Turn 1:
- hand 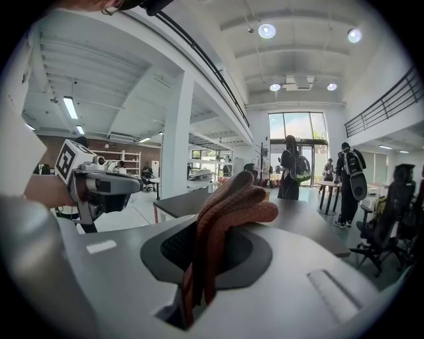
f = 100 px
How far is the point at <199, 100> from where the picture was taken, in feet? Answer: 7.4 ft.
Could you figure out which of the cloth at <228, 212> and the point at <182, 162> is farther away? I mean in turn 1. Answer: The point at <182, 162>.
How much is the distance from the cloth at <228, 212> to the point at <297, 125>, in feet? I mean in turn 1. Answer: 23.2 ft.
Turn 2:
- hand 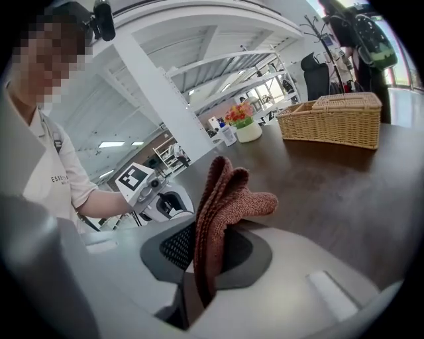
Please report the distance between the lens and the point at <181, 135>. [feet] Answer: 2.7 ft.
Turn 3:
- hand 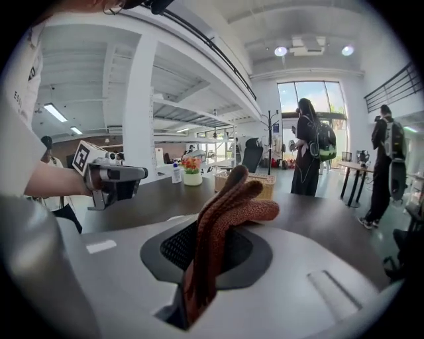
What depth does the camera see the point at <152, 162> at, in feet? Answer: 2.9 ft.
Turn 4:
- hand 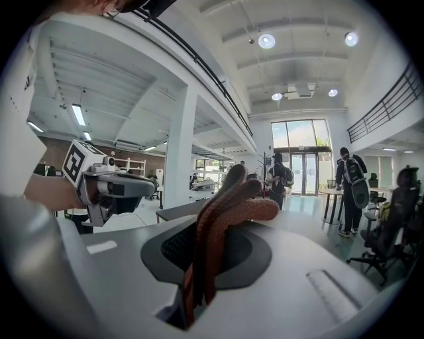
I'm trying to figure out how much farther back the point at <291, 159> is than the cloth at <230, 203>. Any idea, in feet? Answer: 15.4 ft.
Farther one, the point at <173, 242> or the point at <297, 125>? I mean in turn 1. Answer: The point at <297, 125>.
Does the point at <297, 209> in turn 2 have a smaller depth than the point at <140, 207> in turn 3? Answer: Yes.
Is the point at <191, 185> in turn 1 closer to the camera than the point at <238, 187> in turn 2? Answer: No.
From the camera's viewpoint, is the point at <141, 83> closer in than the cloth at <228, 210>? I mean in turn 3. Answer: No.
